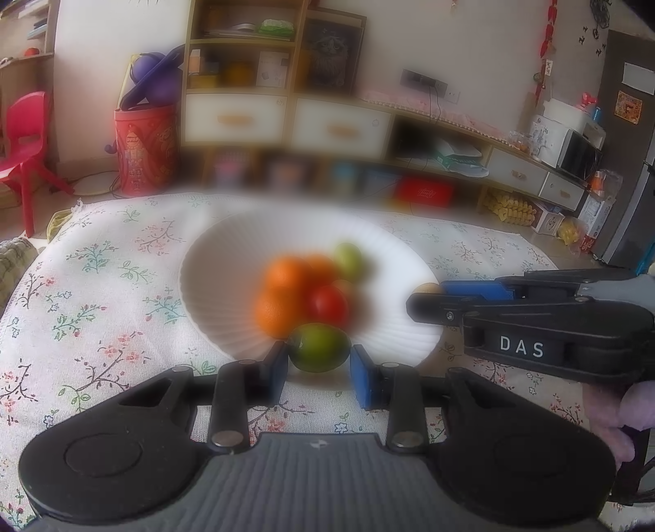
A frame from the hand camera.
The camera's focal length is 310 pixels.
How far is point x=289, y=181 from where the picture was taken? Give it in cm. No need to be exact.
116
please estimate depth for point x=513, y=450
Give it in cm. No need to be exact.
5
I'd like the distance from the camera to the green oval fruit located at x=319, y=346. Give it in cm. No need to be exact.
14
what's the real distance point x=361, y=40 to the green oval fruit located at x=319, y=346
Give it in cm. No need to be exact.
133
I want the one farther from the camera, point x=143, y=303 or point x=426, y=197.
point x=426, y=197
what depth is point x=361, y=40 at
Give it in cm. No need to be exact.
97
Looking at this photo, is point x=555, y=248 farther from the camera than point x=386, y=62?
yes
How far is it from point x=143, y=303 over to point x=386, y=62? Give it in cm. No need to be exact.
136
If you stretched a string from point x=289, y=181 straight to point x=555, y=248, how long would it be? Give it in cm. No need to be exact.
152
